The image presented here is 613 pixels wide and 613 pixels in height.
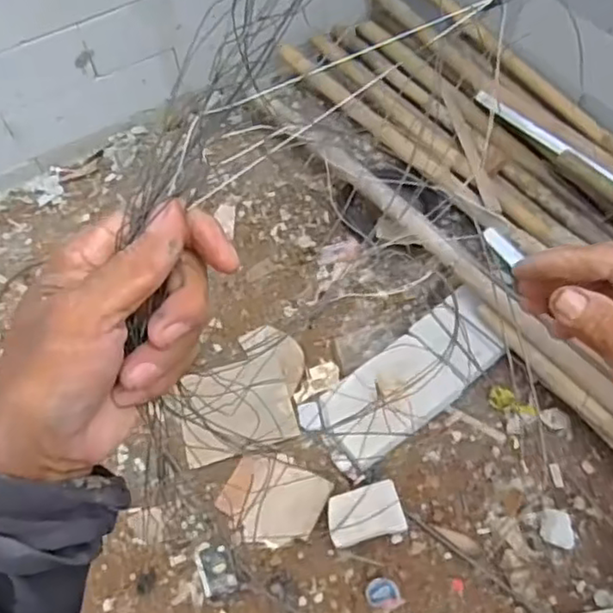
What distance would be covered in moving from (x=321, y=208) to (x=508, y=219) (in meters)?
0.544

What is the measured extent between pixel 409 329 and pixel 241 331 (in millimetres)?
448

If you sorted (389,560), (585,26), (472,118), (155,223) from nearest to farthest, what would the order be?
(155,223)
(389,560)
(585,26)
(472,118)

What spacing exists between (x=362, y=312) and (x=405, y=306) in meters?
0.122

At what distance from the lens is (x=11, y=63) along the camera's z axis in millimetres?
1846

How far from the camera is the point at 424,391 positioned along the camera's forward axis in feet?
5.289

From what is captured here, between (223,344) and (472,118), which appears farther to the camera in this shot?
(472,118)

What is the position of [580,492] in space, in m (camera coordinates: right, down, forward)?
(0.635, 0.429, 1.489)

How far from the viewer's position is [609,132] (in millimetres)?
1789

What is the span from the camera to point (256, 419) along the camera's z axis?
1618 millimetres

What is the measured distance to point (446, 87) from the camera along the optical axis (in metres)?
2.068

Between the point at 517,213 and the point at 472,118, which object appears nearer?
the point at 517,213

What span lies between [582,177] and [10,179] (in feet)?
5.726

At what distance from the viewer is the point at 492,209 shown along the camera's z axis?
70.89 inches

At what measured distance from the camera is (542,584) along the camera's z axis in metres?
1.399

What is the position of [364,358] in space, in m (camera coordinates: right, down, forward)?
(0.150, 0.134, 1.658)

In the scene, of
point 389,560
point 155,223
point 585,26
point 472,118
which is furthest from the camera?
point 472,118

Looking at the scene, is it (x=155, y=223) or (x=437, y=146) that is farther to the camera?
(x=437, y=146)

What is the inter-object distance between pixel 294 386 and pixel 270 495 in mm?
276

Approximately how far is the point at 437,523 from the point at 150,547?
2.173 ft

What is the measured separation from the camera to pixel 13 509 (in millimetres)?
290

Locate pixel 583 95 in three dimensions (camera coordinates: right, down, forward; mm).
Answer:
(777, -591, 1807)

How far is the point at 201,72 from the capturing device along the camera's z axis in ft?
6.892
